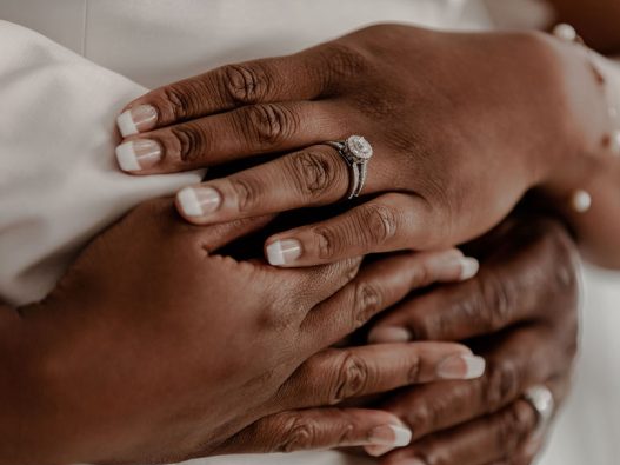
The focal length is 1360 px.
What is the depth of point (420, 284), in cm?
54.3
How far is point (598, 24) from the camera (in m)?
0.669
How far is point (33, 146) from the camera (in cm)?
44.1
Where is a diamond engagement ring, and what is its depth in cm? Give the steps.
Pixel: (354, 160)
Edge pixels: (352, 135), (357, 197)
Size in pixels = √((357 − 352)² + (197 − 135)²) = 62 px
Physical size ≈ 2.2 cm
Distance = focal length × physical size / size in pixels = 1360 × 2.2 / 62 = 48.3 cm
